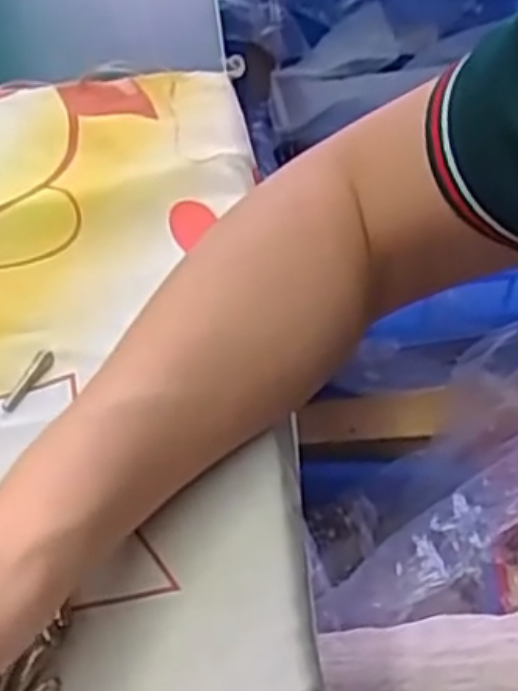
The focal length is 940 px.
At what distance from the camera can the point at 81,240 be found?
41.1 cm

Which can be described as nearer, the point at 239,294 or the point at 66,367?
the point at 239,294

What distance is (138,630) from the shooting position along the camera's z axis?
0.305 metres

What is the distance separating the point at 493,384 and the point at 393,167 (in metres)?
0.761

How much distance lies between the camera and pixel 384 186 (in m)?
0.348

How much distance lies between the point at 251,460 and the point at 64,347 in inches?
3.75

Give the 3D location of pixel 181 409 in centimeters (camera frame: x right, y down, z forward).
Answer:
(-2.4, 2.0, 29.5)

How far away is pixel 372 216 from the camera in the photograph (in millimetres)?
344

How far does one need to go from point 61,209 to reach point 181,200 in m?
0.052

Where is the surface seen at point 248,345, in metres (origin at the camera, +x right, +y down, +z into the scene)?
(-0.003, 0.000, 0.314)

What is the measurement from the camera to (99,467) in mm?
274

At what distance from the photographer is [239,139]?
451mm

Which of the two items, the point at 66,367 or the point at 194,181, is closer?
the point at 66,367

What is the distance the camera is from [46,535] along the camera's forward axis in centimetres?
25.7

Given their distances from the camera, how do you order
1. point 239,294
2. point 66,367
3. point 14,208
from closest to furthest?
point 239,294 → point 66,367 → point 14,208

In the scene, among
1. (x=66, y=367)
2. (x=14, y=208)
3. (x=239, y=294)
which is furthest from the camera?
(x=14, y=208)

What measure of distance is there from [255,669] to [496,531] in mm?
544

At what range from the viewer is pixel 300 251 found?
33.9 centimetres

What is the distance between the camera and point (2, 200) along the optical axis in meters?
0.425

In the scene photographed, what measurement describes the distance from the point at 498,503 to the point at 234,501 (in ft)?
1.777

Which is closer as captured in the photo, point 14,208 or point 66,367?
point 66,367

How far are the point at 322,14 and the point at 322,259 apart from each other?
2.693ft

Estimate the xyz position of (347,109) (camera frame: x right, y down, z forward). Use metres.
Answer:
(0.104, -0.274, 1.112)
